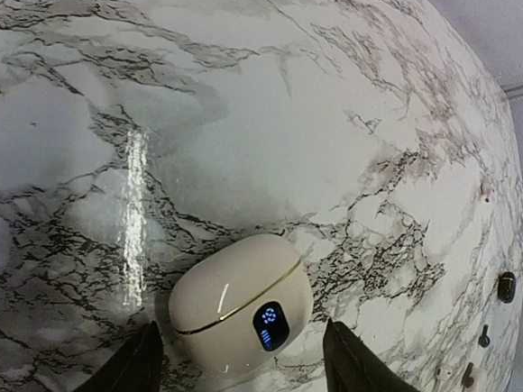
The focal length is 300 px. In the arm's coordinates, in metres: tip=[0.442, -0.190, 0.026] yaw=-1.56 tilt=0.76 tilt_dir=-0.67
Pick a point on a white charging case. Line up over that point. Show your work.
White charging case: at (241, 305)
Where the gripper would land: (243, 339)
Error right in the image: about -0.003 m
Error up in the image: about 0.014 m
Image right, in the arm's axes = (cos(yaw), sin(yaw)) = (cos(-1.56), sin(-1.56)) = (0.011, -1.000)
Image up, in the arm's axes = (-sin(yaw), cos(yaw)) = (1.000, 0.011)
Move = error right * image right + error up * image up = -0.003 * (0.011, -1.000) + 0.014 * (1.000, 0.011) = (0.014, 0.003) m
New position = tip + move = (0.442, -0.190) + (0.014, 0.003) = (0.456, -0.187) m
Length of the move = sqrt(0.014^2 + 0.003^2) = 0.014 m
Lined up to begin with (within 0.02 m)? 0.014 < 0.02, so yes
